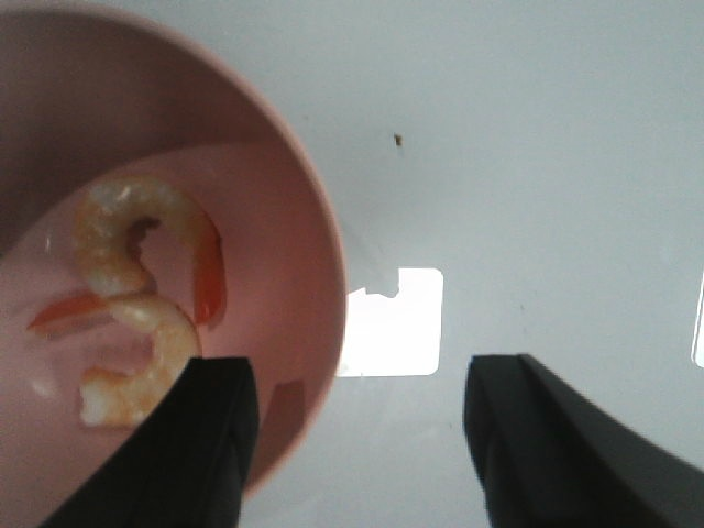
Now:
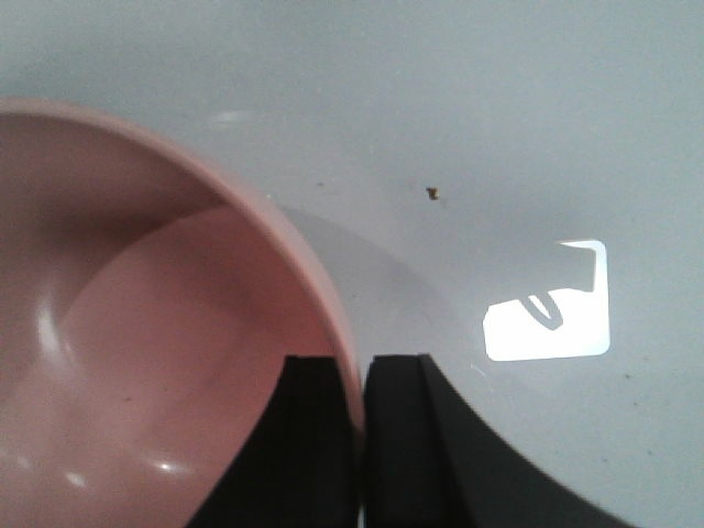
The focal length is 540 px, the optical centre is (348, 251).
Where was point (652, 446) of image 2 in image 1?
hidden
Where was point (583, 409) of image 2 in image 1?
[486, 336]
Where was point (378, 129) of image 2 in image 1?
[361, 84]
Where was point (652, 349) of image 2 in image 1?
[540, 291]
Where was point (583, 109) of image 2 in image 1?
[516, 98]
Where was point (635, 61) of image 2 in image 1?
[555, 69]
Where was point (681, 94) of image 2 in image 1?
[582, 99]
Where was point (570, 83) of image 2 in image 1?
[509, 76]
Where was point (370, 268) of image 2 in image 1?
[336, 203]
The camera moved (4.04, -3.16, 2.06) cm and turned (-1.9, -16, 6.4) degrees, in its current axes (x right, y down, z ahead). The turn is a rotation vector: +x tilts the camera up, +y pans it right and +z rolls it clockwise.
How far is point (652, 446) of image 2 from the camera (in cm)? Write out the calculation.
Same point in image 1: hidden, so can't triangulate
Depth by eye: about 16.7 cm
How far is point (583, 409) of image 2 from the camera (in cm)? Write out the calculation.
Same point in image 1: (486, 336)
Lens distortion: small
With the camera's turn undone = (486, 336) rotated by (1.9, 16, -6.4) degrees = (672, 300)
Shift in y = 300 - 409 = -109 px
Pixels from centre = 300 - 251 = 49 px
Depth = (focal length * move down - pixels from centre * move ahead) / shift = (540 * (-3.16) - 49 * 2.06) / (-109) = (-1706.4 - 100.94) / (-109) = -1807.34 / (-109) = 16.6 cm
